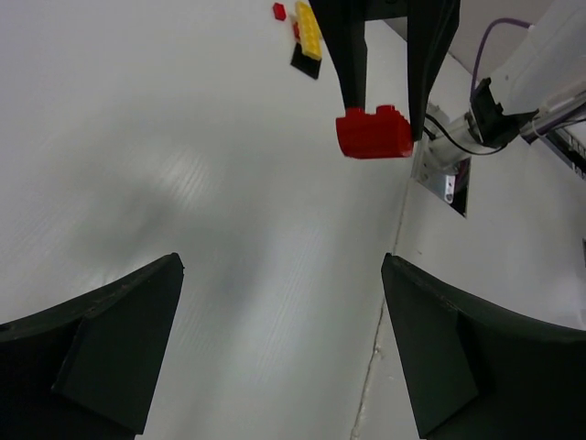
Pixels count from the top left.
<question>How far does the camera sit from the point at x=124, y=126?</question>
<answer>approx. 370 mm</answer>
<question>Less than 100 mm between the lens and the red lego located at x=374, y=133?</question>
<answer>no</answer>
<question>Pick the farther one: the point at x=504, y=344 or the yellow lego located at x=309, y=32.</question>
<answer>the yellow lego located at x=309, y=32</answer>
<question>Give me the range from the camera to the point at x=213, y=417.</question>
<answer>approx. 319 mm</answer>
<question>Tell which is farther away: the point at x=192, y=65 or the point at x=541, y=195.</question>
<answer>the point at x=541, y=195</answer>
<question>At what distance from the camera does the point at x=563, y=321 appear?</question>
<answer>approx. 656 mm</answer>
